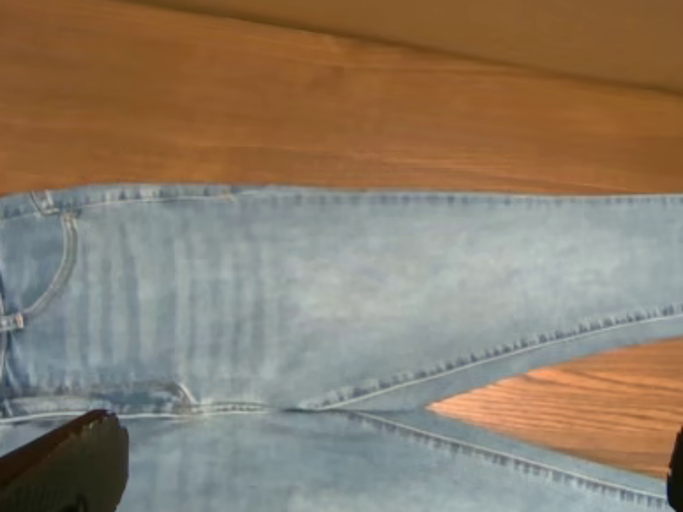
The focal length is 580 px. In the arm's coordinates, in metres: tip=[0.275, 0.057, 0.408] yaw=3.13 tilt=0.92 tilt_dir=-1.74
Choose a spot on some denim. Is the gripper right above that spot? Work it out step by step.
Denim: at (262, 316)
Going straight down, the gripper lands at: (293, 500)
Gap right in the image ≈ -0.041 m
Gap up in the image ≈ 0.152 m
Image right, in the arm's axes = (cos(yaw), sin(yaw)) = (cos(3.13), sin(3.13)) = (-1.000, 0.012)
Image up, in the arm's axes = (-sin(yaw), cos(yaw)) = (-0.012, -1.000)
Move = gap right × image right + gap up × image up = -0.041 × (-1.000, 0.012) + 0.152 × (-0.012, -1.000) = (0.039, -0.152) m
New position = tip + move = (0.275, 0.057) + (0.039, -0.152) = (0.314, -0.095) m
Distance to move = √(0.039² + (-0.152)²) = 0.157 m
Lined up (within 0.02 m)? 0.157 ≥ 0.02, so no
